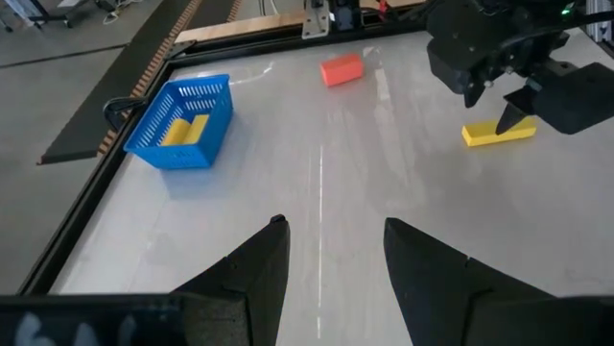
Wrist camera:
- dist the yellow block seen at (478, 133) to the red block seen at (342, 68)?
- ~22.3 cm
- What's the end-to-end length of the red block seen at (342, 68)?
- ~6.5 cm
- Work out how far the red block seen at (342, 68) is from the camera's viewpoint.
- ~48.6 cm
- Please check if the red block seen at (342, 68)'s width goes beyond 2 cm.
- yes
